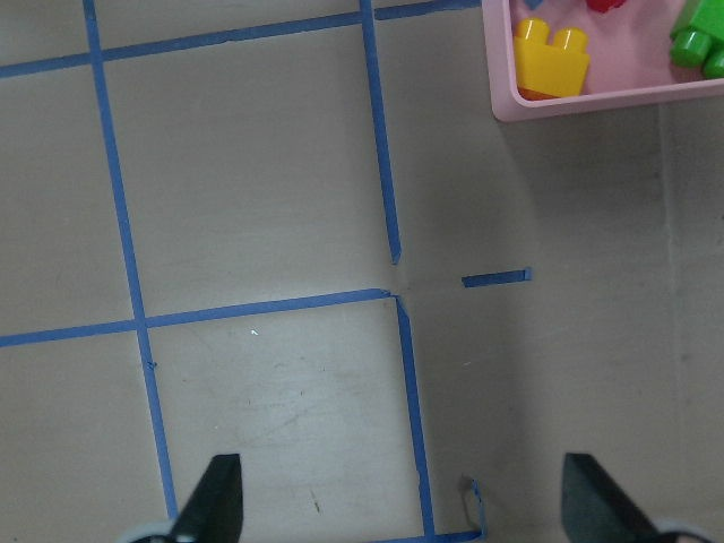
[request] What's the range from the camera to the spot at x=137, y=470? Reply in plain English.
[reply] The distance between the lens and the spot at x=137, y=470 is 19.5 in.
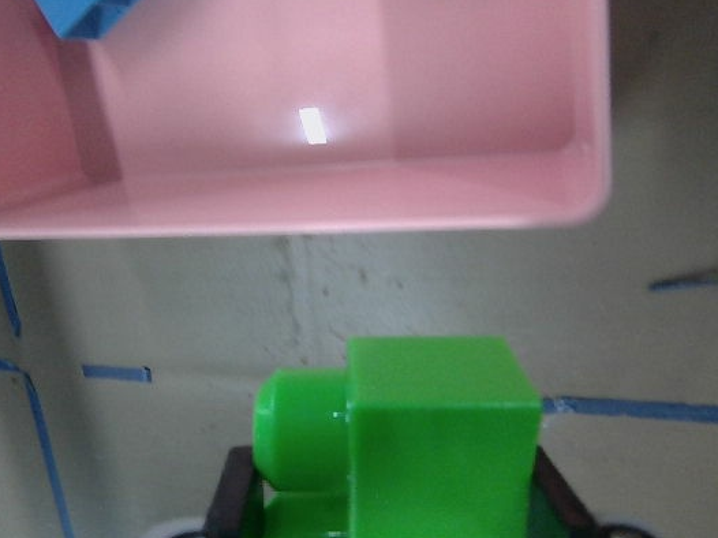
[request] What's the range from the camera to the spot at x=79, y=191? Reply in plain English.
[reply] The distance between the lens and the spot at x=79, y=191 is 15.0 in.
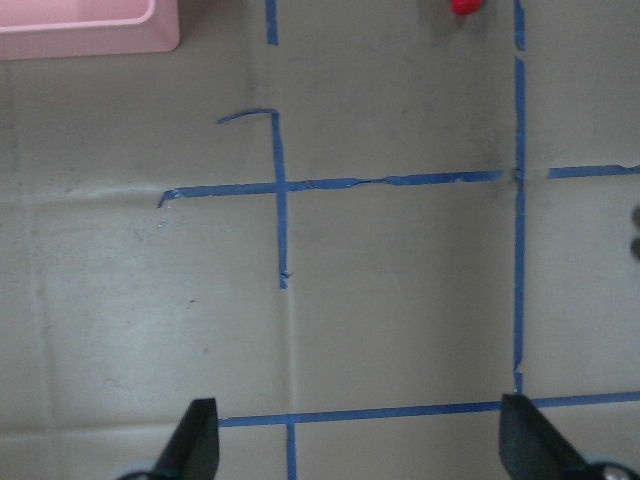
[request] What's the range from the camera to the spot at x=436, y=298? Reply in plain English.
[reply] The distance between the lens and the spot at x=436, y=298 is 18.7 in.
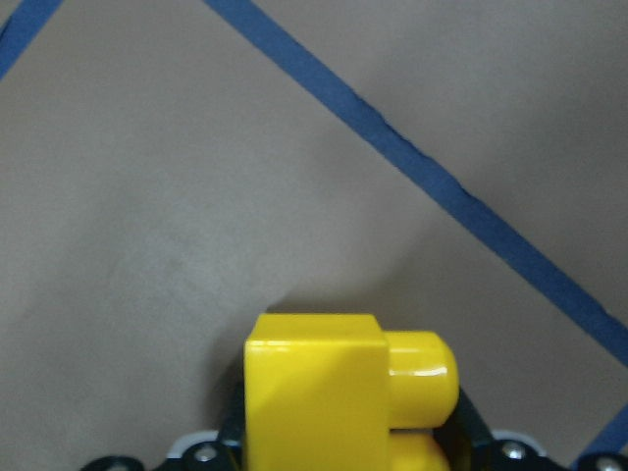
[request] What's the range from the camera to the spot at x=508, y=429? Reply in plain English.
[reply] The distance between the lens and the spot at x=508, y=429 is 6.2 in.
